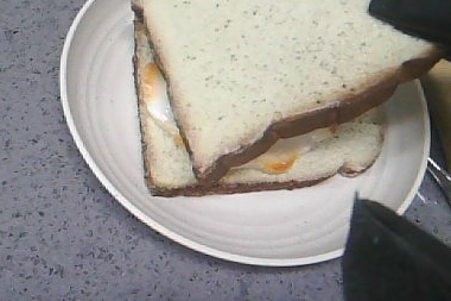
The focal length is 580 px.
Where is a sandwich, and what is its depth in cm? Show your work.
Pixel: (262, 42)
Opposite edges: (135, 54), (407, 35)
Size in pixels = √((407 − 135)² + (54 − 35)²) = 273 px
Physical size ≈ 13.7 cm
Depth = focal length × physical size / size in pixels = 580 × 13.7 / 273 = 29.1 cm
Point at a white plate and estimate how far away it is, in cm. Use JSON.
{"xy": [280, 226], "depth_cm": 29.2}
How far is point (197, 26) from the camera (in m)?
0.28
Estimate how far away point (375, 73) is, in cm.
24.8
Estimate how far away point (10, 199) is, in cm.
28.2
